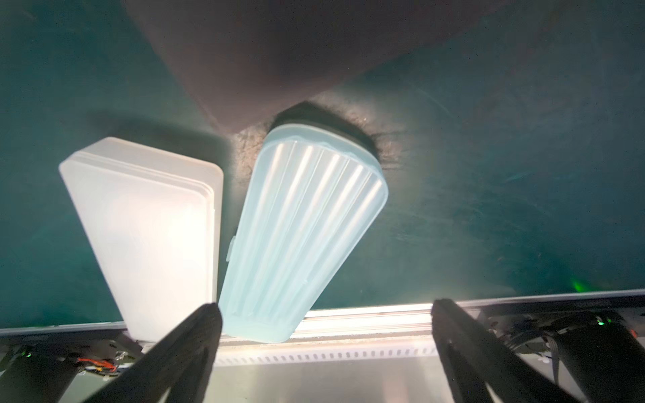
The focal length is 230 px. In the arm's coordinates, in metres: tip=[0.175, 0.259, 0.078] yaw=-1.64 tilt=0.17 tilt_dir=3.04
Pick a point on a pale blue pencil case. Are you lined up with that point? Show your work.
Pale blue pencil case: pixel (303, 227)
Spot straight below the gripper: (323, 226)
Error right in the picture ≈ -0.013 m
Error up in the picture ≈ -0.001 m
Picture right, in the arm's axes = (cos(yaw), sin(yaw)) = (cos(-1.64), sin(-1.64)) = (-0.069, -0.998)
Picture up, in the arm's axes = (-sin(yaw), cos(yaw)) = (0.998, -0.069)
Move = error right × picture right + error up × picture up = -0.013 × (-0.069, -0.998) + (-0.001) × (0.998, -0.069) = (0.000, 0.013) m
New position = tip + move = (0.175, 0.259) + (0.000, 0.013) = (0.175, 0.272) m
Length of the move = √(0.000² + 0.013²) = 0.013 m
Lined up (within 0.02 m)? 0.013 < 0.02, so yes
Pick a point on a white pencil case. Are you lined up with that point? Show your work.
White pencil case: pixel (146, 223)
Spot straight below the gripper: (323, 226)
Error right in the picture ≈ -0.103 m
Error up in the picture ≈ 0.006 m
Picture right, in the arm's axes = (cos(yaw), sin(yaw)) = (cos(-1.64), sin(-1.64)) = (-0.069, -0.998)
Picture up, in the arm's axes = (-sin(yaw), cos(yaw)) = (0.998, -0.069)
Move = error right × picture right + error up × picture up = -0.103 × (-0.069, -0.998) + 0.006 × (0.998, -0.069) = (0.013, 0.102) m
New position = tip + move = (0.175, 0.259) + (0.013, 0.102) = (0.188, 0.361) m
Length of the move = √(0.013² + 0.102²) = 0.103 m
Lined up (within 0.02 m)? 0.103 ≥ 0.02, so no
